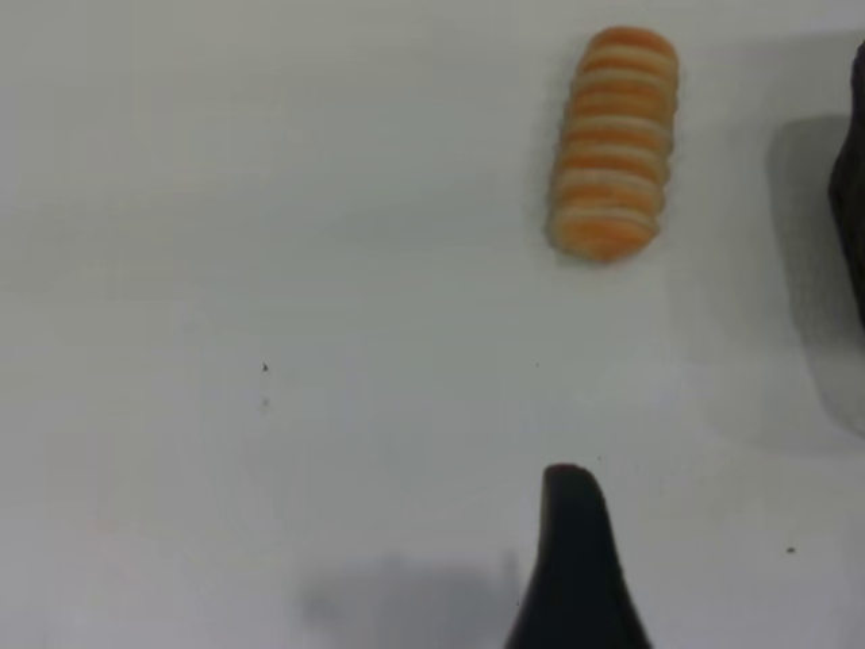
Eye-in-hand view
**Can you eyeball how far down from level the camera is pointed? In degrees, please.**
72

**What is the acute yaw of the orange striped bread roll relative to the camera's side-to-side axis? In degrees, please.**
79

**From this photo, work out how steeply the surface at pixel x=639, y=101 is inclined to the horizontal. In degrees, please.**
9

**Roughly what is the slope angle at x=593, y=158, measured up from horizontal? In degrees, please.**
19

